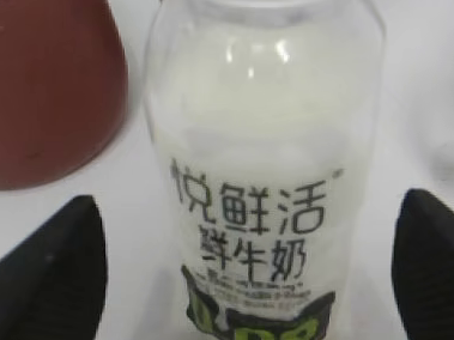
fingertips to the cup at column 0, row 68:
10.8 centimeters
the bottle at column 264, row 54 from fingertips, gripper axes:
right by 0.2 centimeters, up by 4.0 centimeters, forward by 0.1 centimeters
